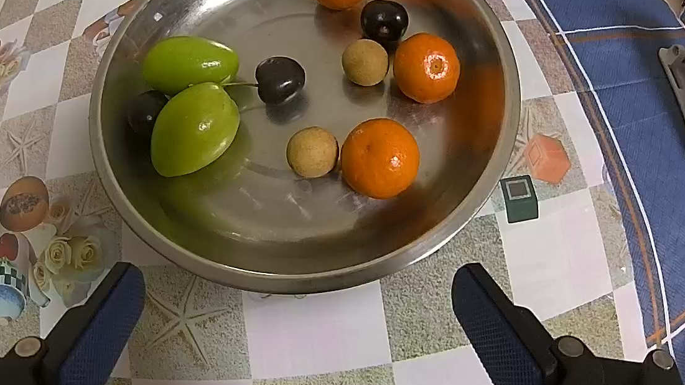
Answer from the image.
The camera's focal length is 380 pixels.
Would the claim that the mandarin at (378, 160) is smaller than the metal bowl at (240, 221) be incorrect for the real objects?
Answer:
No.
Is it a mistake to think the metal bowl at (240, 221) is larger in real life than the mandarin at (378, 160)?
Answer:
No.
